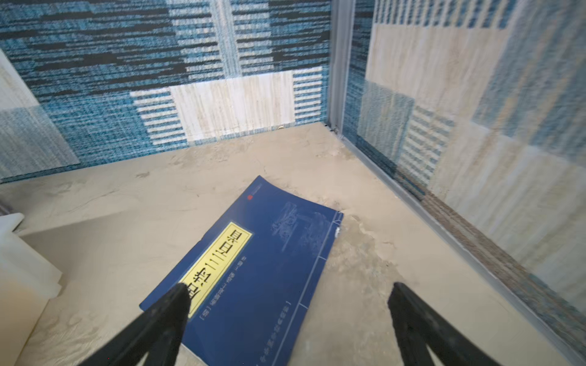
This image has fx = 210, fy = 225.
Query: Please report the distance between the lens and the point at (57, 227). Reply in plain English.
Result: The point at (57, 227) has a depth from the camera of 11.1 inches.
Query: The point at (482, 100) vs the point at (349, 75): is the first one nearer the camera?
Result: Yes
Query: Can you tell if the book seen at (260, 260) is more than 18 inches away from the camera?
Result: No
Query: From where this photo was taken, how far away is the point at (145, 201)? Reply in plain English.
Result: Relative to the camera, the point at (145, 201) sits at a depth of 12.2 inches.
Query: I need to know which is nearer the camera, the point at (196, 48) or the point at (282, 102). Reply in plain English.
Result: The point at (196, 48) and the point at (282, 102) differ in depth, and the closer of them is the point at (196, 48).
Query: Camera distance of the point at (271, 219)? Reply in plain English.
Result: The point at (271, 219) has a depth from the camera of 9.9 inches.
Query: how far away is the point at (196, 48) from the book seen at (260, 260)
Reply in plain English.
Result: The estimated distance from the point at (196, 48) to the book seen at (260, 260) is 15.1 inches.
